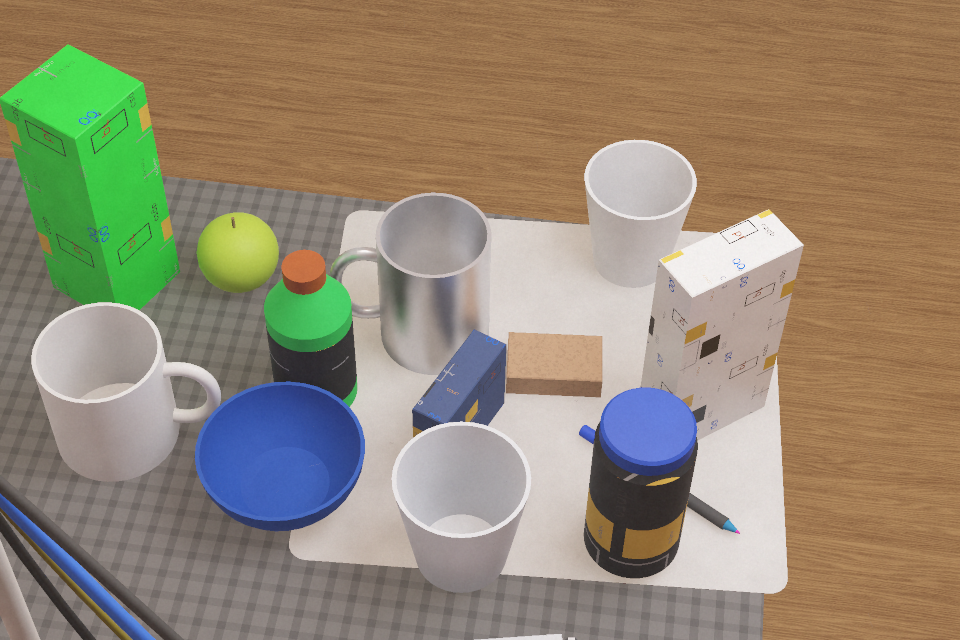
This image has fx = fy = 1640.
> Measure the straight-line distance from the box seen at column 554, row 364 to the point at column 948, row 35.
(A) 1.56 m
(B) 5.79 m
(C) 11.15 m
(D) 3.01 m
(A)
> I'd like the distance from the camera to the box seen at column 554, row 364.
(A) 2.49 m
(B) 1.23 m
(B)
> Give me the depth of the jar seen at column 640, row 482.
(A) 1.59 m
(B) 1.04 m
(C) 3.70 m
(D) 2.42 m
(B)
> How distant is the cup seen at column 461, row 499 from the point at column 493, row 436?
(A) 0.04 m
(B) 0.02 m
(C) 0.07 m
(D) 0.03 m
(C)
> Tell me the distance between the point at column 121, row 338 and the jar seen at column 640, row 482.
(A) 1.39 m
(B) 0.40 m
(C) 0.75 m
(B)
